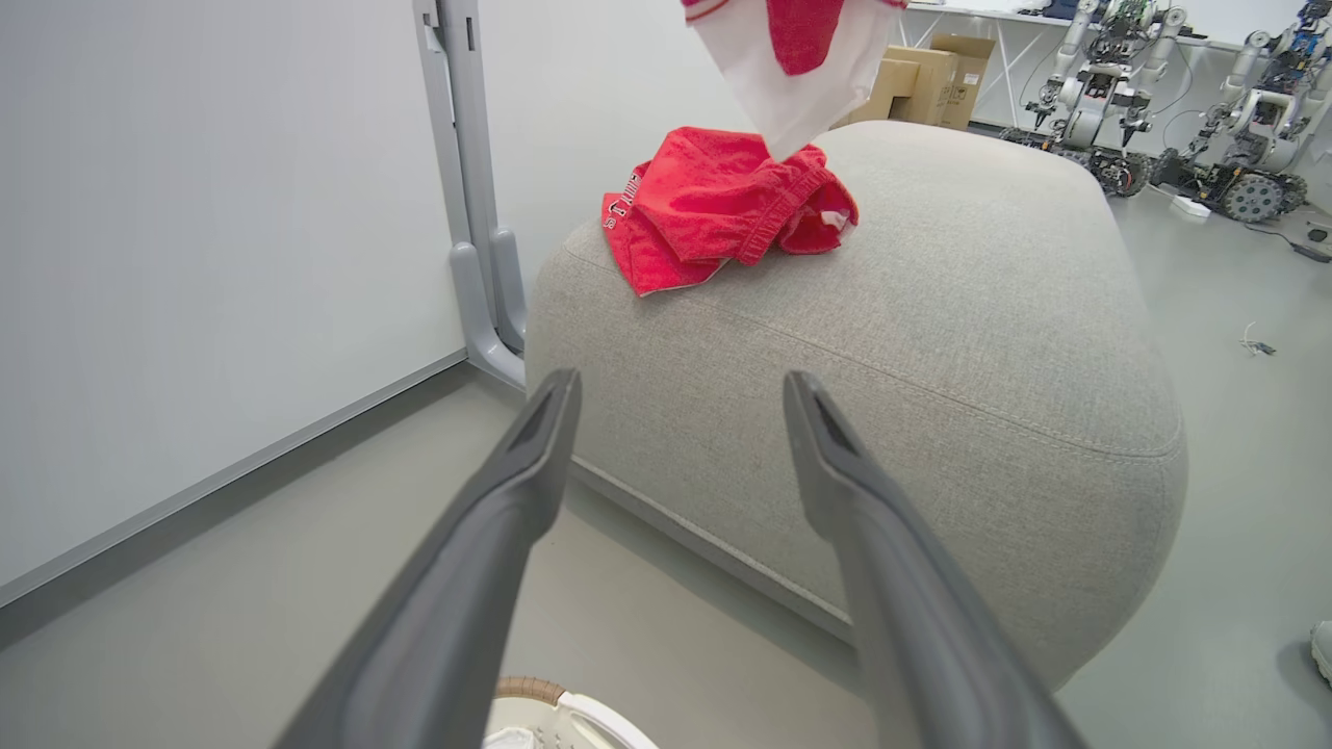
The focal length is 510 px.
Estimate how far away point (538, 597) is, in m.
0.53
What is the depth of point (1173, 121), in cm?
234.8
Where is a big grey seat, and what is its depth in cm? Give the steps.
Pixel: (936, 291)
Edge pixels: (531, 294), (1187, 453)
Apparent size = sqrt((1187 - 531)^2 + (453 - 294)^2) = 675 px
True size ≈ 52.3 cm
Depth = focal length * true size / apparent size = 510 * 52.3 / 675 = 39.5 cm
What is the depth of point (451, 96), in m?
0.61
